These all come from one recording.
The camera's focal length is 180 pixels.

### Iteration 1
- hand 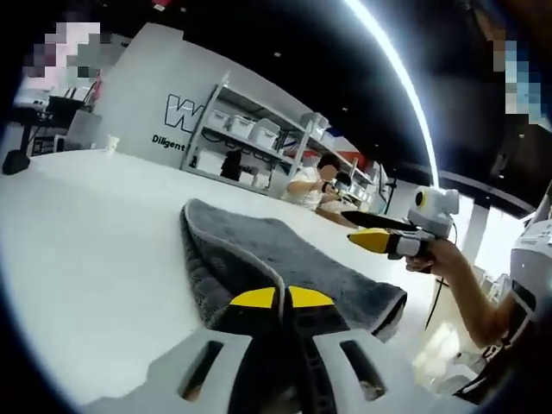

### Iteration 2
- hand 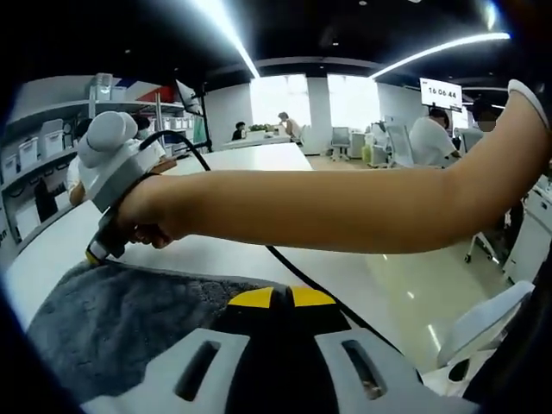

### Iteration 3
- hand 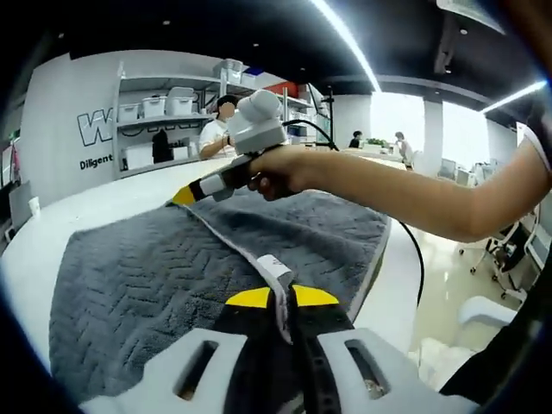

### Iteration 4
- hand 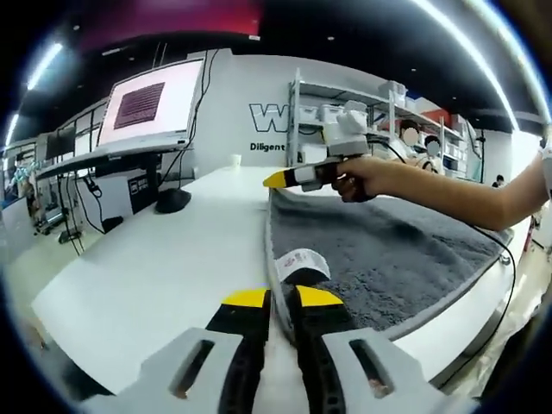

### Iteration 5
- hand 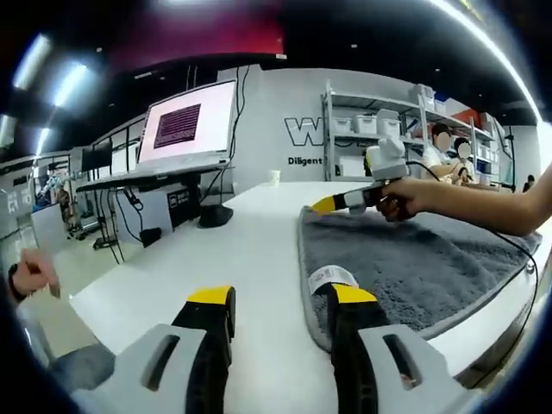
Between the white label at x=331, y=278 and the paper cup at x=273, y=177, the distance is 0.9 m.
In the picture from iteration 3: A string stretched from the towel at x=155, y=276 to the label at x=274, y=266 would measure 0.1 m.
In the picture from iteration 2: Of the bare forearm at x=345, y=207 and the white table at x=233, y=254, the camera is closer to the bare forearm.
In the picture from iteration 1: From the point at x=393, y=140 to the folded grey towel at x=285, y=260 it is 4.7 m.
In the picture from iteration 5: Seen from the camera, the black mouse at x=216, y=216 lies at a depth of 0.4 m.
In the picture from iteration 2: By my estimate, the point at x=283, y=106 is 4.8 m from the camera.
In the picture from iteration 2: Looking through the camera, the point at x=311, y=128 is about 5.0 m away.
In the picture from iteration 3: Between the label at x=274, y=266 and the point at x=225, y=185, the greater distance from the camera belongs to the point at x=225, y=185.
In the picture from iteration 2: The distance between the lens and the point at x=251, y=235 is 0.1 m.
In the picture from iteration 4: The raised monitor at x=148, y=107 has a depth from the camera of 0.3 m.
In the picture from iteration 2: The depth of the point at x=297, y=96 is 4.7 m.
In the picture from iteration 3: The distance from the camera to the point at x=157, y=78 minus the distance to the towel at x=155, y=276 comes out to 1.4 m.
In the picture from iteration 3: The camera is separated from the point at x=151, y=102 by 1.6 m.
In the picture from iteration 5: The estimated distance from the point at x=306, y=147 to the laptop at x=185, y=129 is 2.9 m.
